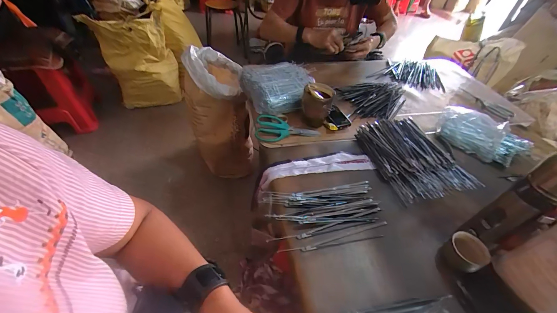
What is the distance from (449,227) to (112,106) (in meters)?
1.88

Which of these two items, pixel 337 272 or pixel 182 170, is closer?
pixel 337 272

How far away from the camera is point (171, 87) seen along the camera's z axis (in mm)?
1555

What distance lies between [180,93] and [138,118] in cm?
32.2

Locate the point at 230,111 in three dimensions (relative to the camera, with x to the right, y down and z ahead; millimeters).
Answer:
(-205, -195, 1056)

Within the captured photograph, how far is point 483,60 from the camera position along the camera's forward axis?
4.399 ft

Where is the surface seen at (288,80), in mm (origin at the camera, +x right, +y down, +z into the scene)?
(32, -236, 760)

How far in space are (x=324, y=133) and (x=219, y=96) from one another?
1.698ft

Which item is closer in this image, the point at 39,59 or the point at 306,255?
the point at 306,255

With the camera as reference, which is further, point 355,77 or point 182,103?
point 182,103

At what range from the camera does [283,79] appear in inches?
30.16

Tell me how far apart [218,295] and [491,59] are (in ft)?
5.78

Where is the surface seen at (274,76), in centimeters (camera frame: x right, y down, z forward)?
(-1.2, -25.3, 77.2)

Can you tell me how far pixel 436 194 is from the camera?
0.56 meters

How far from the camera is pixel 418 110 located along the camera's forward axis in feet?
2.78

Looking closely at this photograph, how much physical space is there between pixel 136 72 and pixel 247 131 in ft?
2.72

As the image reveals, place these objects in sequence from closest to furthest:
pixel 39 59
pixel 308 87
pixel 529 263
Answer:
pixel 529 263 < pixel 308 87 < pixel 39 59

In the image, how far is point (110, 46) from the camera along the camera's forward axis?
4.334 ft

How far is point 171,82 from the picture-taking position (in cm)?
154.0

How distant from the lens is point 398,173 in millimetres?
588

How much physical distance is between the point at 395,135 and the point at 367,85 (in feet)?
1.00

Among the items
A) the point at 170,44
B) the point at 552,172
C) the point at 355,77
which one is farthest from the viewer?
the point at 170,44

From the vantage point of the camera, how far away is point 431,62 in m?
1.19
